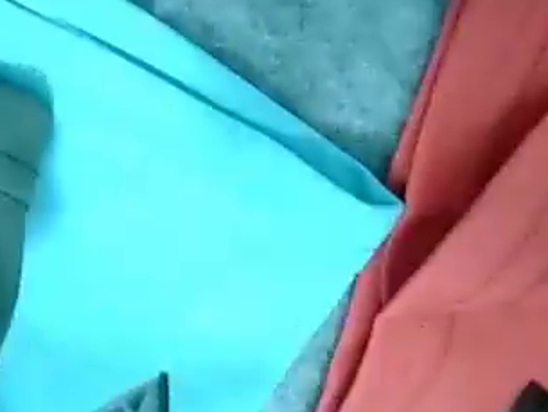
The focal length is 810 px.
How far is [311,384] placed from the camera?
19.1 cm

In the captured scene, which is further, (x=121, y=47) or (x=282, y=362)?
(x=282, y=362)

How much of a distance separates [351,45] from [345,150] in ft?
0.069

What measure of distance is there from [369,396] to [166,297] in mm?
56

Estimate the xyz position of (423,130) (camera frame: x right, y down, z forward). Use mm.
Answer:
(29, -15, 162)

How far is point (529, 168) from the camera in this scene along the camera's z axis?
0.164 m

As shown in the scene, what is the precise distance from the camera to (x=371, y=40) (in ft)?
0.510

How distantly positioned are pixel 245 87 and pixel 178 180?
2.2 centimetres

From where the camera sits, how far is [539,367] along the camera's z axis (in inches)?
7.68

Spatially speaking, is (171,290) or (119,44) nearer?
(119,44)

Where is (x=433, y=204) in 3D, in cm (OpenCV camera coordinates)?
(3.3, 0.0, 17.0)

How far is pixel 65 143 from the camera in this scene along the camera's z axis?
0.500ft

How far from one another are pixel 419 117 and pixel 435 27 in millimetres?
17

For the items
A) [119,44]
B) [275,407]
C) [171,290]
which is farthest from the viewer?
[275,407]

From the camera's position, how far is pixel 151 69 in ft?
0.488

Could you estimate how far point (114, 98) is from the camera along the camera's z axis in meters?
0.149

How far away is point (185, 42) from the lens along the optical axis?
0.482 ft

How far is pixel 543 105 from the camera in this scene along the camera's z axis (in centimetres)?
16.3

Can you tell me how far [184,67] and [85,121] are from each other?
0.069ft

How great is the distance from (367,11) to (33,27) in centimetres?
6.0

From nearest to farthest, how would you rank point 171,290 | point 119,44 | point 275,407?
point 119,44
point 171,290
point 275,407

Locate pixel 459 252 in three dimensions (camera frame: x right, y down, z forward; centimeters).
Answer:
(3.8, 1.0, 16.9)
